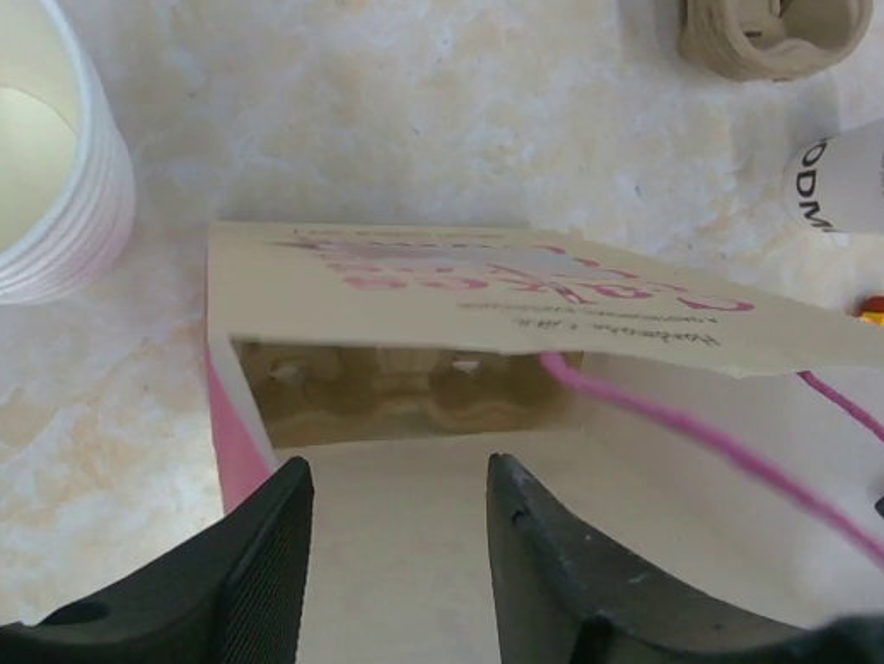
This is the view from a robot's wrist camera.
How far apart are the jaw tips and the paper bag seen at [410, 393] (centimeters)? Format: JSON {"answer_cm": 27.0}
